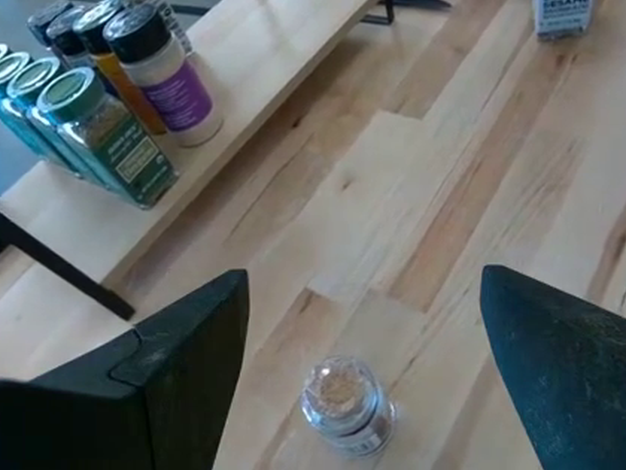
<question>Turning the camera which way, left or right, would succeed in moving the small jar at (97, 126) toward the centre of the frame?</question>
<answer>Left</answer>
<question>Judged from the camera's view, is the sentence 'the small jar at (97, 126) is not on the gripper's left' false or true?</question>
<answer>False</answer>
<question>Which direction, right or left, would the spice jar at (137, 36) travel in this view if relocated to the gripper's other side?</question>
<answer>Right</answer>
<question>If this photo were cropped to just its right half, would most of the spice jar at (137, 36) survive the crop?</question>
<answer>No</answer>
